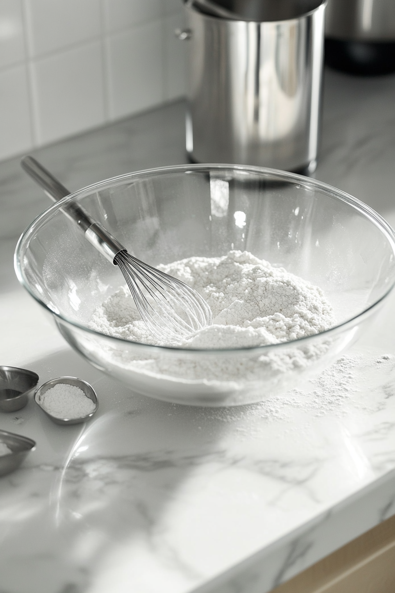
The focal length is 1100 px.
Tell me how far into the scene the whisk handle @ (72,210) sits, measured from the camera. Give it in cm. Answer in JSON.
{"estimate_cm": 94.3}
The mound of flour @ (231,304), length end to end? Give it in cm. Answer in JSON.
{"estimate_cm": 19.3}
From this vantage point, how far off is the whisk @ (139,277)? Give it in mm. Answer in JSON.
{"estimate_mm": 939}
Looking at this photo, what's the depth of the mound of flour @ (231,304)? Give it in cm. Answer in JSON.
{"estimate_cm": 91.7}
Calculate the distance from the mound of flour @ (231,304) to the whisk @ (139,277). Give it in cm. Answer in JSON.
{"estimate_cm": 8.3}
